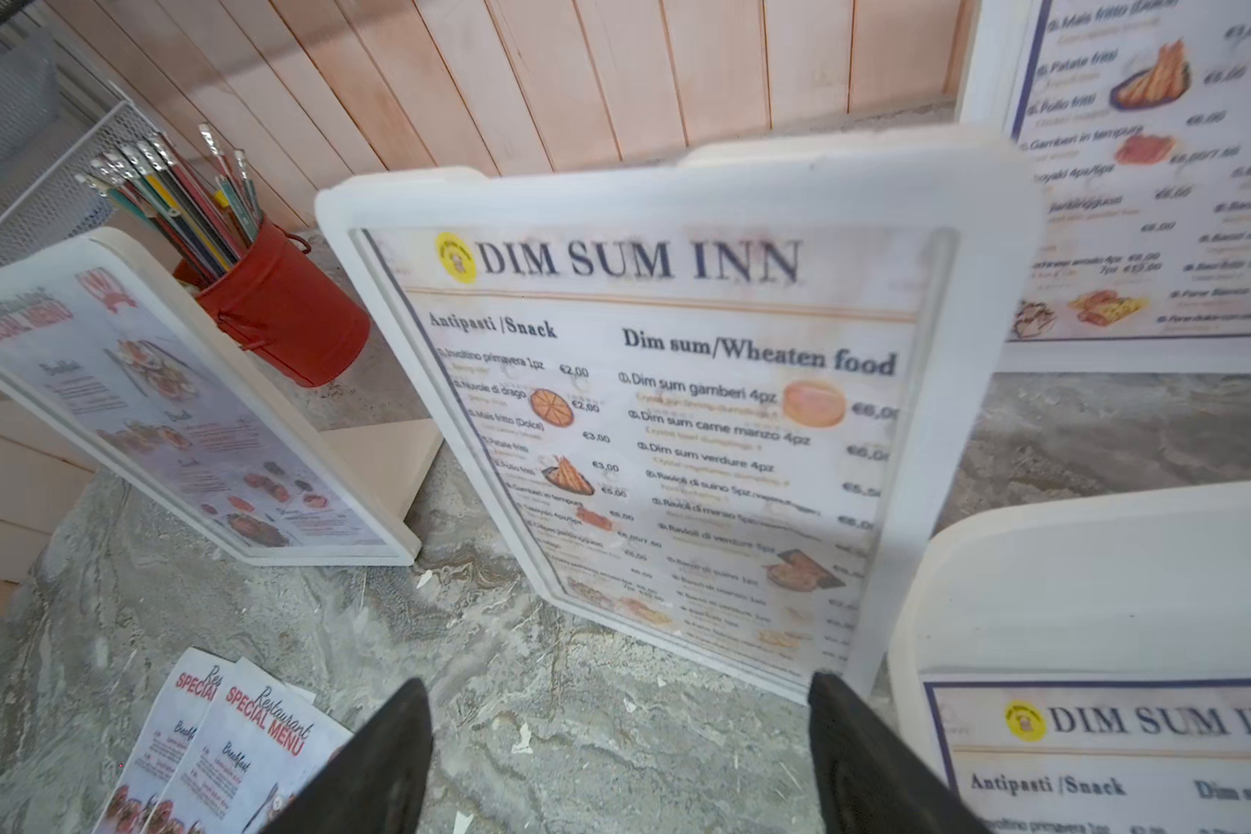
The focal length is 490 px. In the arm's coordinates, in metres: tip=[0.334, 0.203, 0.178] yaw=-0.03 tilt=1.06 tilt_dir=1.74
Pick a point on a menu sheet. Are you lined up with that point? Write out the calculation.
Menu sheet: pixel (1181, 116)
Going straight down, the gripper lands at: (747, 738)
Gap right in the image: about 0.196 m
Gap up in the image: about 0.180 m
Image right, in the arm's axes = (cos(yaw), sin(yaw)) = (cos(-0.03), sin(-0.03)) = (1.000, -0.030)
Image up, in the arm's axes = (-sin(yaw), cos(yaw)) = (0.030, 1.000)
Move = gap right * image right + gap up * image up = 0.196 * (1.000, -0.030) + 0.180 * (0.030, 1.000) = (0.201, 0.174) m
New position = tip + move = (0.334, 0.203) + (0.201, 0.174) = (0.535, 0.377) m
Length of the move = sqrt(0.201^2 + 0.174^2) = 0.266 m
Lined up (within 0.02 m)? 0.266 >= 0.02, so no
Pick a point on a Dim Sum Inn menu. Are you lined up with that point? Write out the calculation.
Dim Sum Inn menu: pixel (679, 372)
Going straight down, the gripper lands at: (747, 738)
Gap right in the image: about 0.015 m (measured in the arm's xy plane; from this camera angle, the point appears left of the landing spot)
Gap up in the image: about 0.069 m
Image right, in the arm's axes = (cos(yaw), sin(yaw)) = (cos(-0.03), sin(-0.03)) = (1.000, -0.030)
Image up, in the arm's axes = (-sin(yaw), cos(yaw)) = (0.030, 1.000)
Move = gap right * image right + gap up * image up = 0.015 * (1.000, -0.030) + 0.069 * (0.030, 1.000) = (0.017, 0.069) m
New position = tip + move = (0.334, 0.203) + (0.017, 0.069) = (0.351, 0.272) m
Length of the move = sqrt(0.017^2 + 0.069^2) = 0.071 m
Lined up (within 0.02 m)? 0.071 >= 0.02, so no
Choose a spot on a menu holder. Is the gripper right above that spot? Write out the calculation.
Menu holder: pixel (80, 327)
Going straight down, the gripper lands at: (747, 738)
Gap right in the image: about -0.254 m
Gap up in the image: about 0.144 m
Image right, in the arm's axes = (cos(yaw), sin(yaw)) = (cos(-0.03), sin(-0.03)) = (1.000, -0.030)
Image up, in the arm's axes = (-sin(yaw), cos(yaw)) = (0.030, 1.000)
Move = gap right * image right + gap up * image up = -0.254 * (1.000, -0.030) + 0.144 * (0.030, 1.000) = (-0.250, 0.152) m
New position = tip + move = (0.334, 0.203) + (-0.250, 0.152) = (0.084, 0.355) m
Length of the move = sqrt((-0.250)^2 + 0.152^2) = 0.293 m
Lined up (within 0.02 m)? 0.293 >= 0.02, so no
